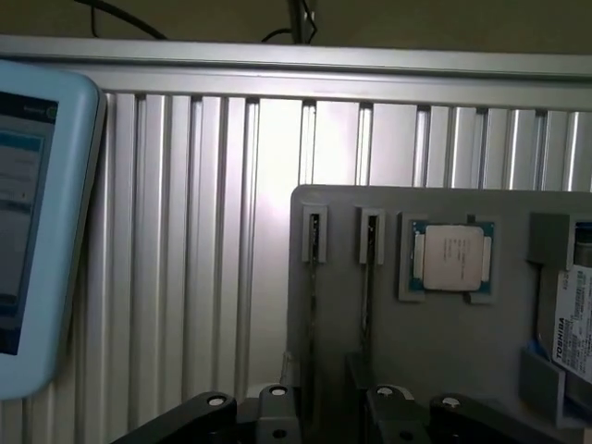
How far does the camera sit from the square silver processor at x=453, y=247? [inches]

9.2 in

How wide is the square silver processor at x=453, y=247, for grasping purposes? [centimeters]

3.9 cm

